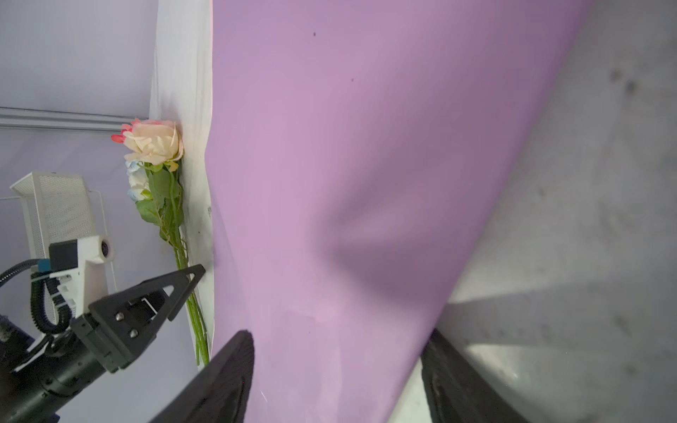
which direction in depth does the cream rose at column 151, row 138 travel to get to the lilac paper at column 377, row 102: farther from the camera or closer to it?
closer
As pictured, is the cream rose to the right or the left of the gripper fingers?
left
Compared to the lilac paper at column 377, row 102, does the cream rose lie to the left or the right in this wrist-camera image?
left
